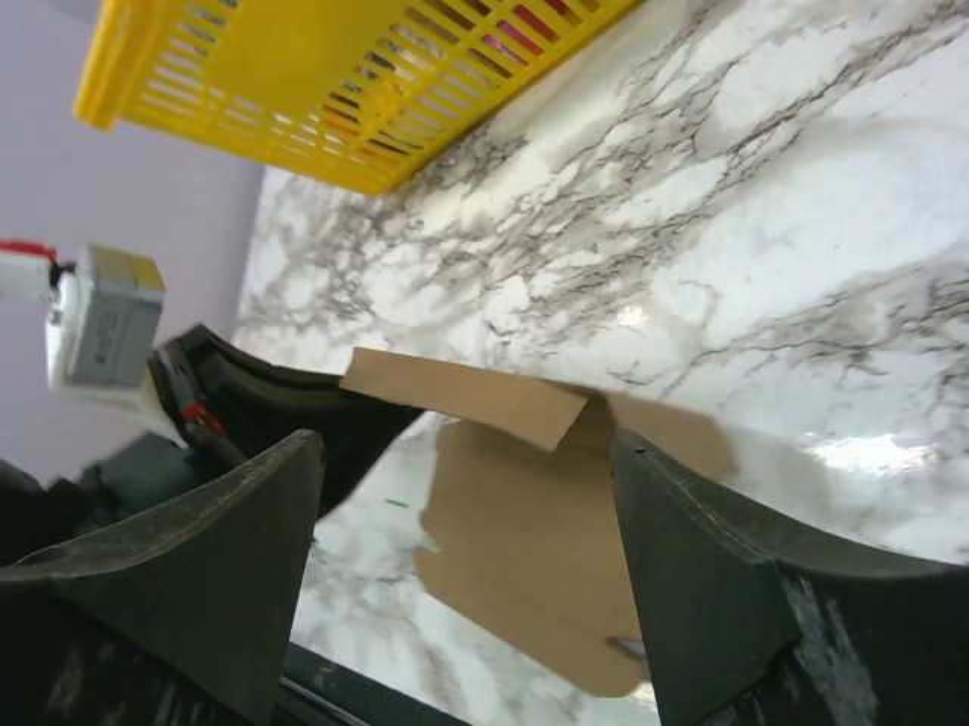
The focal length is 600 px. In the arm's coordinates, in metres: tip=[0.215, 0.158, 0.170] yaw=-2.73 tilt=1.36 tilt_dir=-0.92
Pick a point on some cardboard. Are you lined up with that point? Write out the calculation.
Cardboard: pixel (520, 515)
Spot straight below the gripper: (754, 507)
Gap right in the image ≈ -0.137 m
Gap up in the image ≈ 0.012 m
Image right, in the arm's axes = (cos(yaw), sin(yaw)) = (cos(-2.73), sin(-2.73)) = (-0.916, -0.400)
Image up, in the arm's axes = (-sin(yaw), cos(yaw)) = (0.400, -0.916)
Move = gap right · image right + gap up · image up = -0.137 · (-0.916, -0.400) + 0.012 · (0.400, -0.916) = (0.130, 0.044) m
New position = tip + move = (0.215, 0.158) + (0.130, 0.044) = (0.345, 0.202) m
Distance to move = √(0.130² + 0.044²) = 0.137 m
Lined up (within 0.02 m)? 0.137 ≥ 0.02, so no
